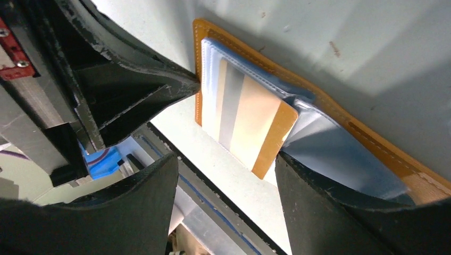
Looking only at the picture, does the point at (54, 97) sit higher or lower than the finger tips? Higher.
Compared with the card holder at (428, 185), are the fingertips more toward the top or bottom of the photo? Top.
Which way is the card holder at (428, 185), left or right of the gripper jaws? Right.
